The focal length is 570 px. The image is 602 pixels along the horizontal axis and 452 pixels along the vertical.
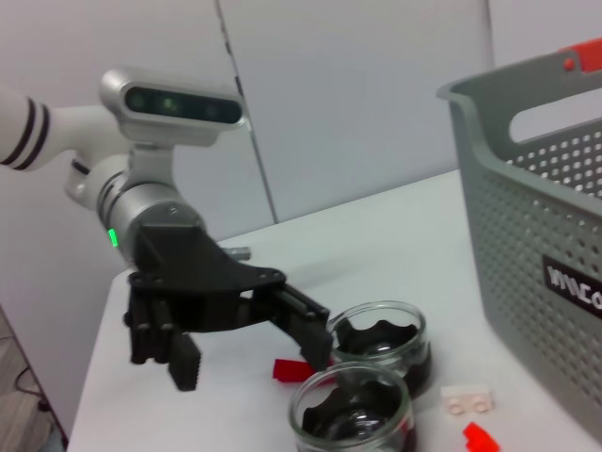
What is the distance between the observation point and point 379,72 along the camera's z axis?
78.3 cm

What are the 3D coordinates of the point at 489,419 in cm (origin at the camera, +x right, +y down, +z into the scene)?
(12.0, 12.5, 37.6)

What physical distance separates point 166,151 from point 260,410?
0.21 meters

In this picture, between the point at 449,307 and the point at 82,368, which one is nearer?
the point at 449,307

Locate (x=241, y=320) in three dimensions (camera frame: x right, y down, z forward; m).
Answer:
(-0.039, 0.054, 0.339)

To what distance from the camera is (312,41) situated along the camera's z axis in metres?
0.75

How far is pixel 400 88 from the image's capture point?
2.618 feet

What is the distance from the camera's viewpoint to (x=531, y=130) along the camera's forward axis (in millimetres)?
772

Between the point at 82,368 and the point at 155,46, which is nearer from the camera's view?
the point at 155,46

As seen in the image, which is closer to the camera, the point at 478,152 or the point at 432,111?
the point at 478,152

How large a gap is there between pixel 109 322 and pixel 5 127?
0.937ft

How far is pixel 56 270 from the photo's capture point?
0.78 meters

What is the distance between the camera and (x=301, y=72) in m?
0.76

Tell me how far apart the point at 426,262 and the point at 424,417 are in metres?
0.23

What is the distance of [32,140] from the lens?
1.499ft

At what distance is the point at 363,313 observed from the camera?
1.518 feet

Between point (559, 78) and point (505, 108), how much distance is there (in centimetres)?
5.0
